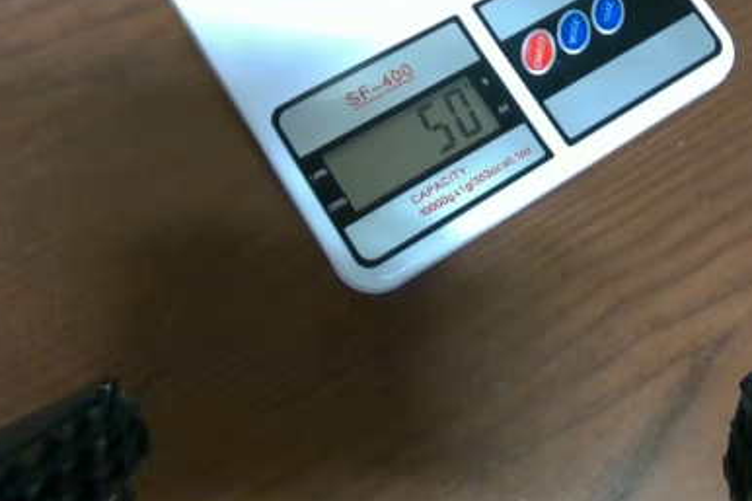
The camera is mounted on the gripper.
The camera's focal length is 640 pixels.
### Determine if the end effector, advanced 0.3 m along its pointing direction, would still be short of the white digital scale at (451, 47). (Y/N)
N

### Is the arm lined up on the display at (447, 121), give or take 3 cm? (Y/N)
Y

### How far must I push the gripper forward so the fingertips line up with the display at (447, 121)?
112 mm

